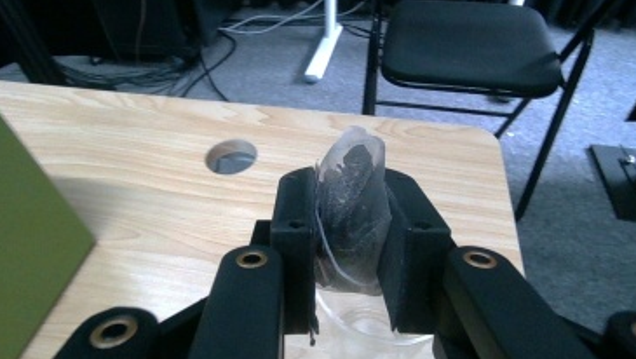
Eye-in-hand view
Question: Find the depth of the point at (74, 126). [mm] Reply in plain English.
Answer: The depth is 404 mm.

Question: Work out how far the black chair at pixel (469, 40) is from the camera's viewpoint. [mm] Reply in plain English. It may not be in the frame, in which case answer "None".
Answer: It's about 848 mm away.

